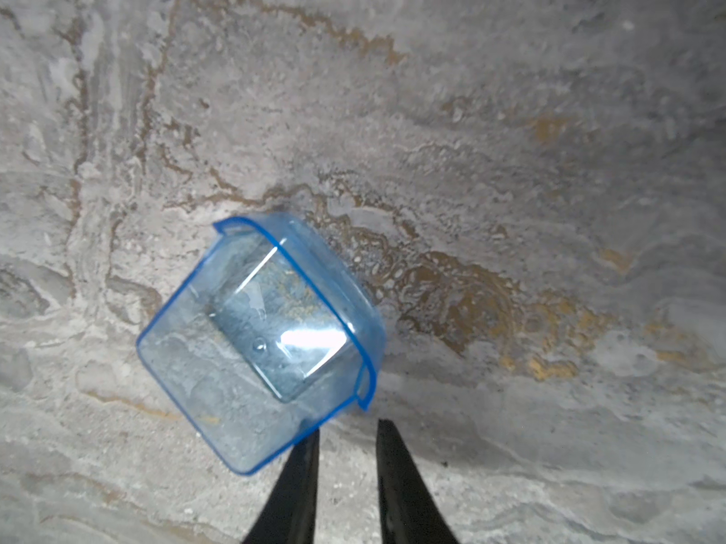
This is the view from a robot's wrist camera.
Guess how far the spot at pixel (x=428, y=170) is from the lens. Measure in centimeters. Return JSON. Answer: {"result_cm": 9.2}
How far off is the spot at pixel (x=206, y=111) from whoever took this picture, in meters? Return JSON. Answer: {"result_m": 0.099}
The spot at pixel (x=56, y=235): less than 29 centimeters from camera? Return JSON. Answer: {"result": true}
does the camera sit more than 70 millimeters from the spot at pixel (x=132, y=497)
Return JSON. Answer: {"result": true}
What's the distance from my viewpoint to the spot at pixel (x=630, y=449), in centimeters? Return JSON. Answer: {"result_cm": 9.8}
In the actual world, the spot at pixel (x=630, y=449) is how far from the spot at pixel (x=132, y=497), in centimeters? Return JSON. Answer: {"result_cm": 19.4}
